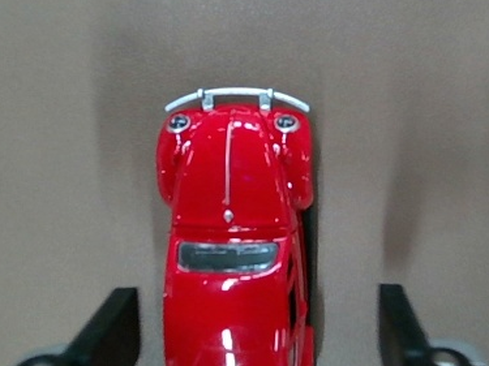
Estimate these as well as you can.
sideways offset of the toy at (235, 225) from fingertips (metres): 0.005 to the left
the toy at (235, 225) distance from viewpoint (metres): 0.135
